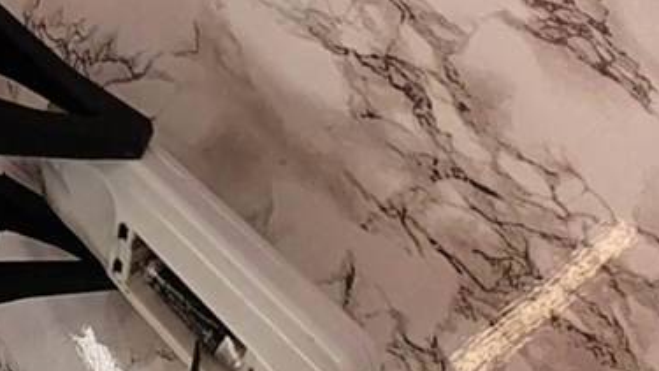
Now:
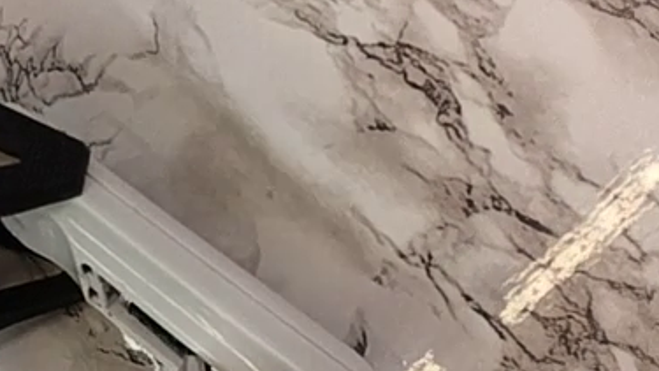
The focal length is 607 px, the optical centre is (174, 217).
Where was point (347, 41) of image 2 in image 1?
[347, 52]
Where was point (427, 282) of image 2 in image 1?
[402, 229]
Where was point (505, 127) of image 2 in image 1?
[464, 119]
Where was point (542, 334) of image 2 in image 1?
[489, 270]
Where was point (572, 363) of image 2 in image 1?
[513, 293]
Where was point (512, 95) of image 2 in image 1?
[470, 96]
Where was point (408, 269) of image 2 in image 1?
[387, 219]
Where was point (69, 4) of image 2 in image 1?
[123, 10]
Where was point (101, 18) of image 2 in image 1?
[150, 23]
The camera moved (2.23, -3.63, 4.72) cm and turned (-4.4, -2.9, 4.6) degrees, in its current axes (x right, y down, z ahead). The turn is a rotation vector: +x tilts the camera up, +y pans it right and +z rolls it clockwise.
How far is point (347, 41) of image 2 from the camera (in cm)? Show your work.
Same point in image 1: (347, 52)
Lens distortion: too large to triangulate
Estimated depth ≈ 17.6 cm
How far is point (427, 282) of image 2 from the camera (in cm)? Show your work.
Same point in image 1: (402, 229)
Lens distortion: too large to triangulate
Estimated depth ≈ 15.5 cm
